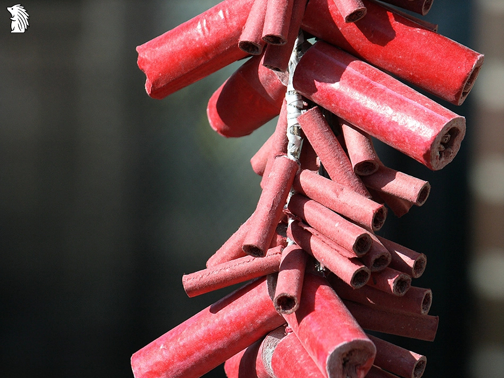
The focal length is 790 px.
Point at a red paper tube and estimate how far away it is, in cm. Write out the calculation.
Pixel: (380, 105)
Endpoints: (299, 60), (457, 149)
Span in pixels = √((457 − 299)² + (149 − 60)²) = 181 px
Actual span ≈ 5.8 cm
Depth = focal length × actual span ÷ span in pixels = 790 × 5.8 ÷ 181 = 25.3 cm
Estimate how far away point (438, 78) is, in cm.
25.5
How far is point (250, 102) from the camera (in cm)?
32.2
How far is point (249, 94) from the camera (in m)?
0.32
